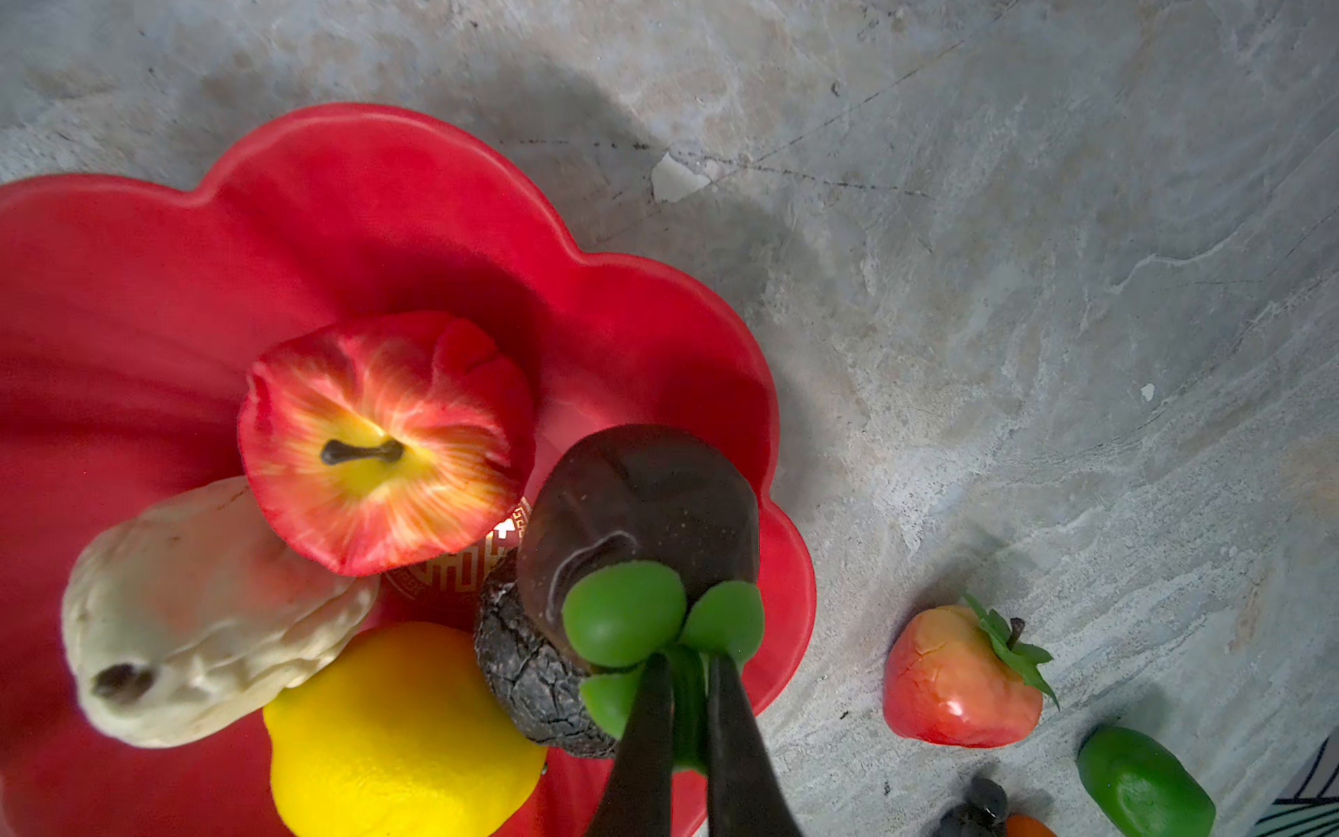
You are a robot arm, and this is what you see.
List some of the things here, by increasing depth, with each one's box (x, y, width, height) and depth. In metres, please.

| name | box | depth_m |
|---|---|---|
| white toy mango | [62, 476, 317, 272] | 0.108 |
| red toy apple | [239, 312, 296, 263] | 0.112 |
| yellow toy lemon | [264, 623, 282, 214] | 0.139 |
| black wrinkled toy fruit | [474, 550, 142, 208] | 0.145 |
| red toy apple | [884, 596, 170, 152] | 0.196 |
| green toy pepper | [1077, 726, 139, 111] | 0.246 |

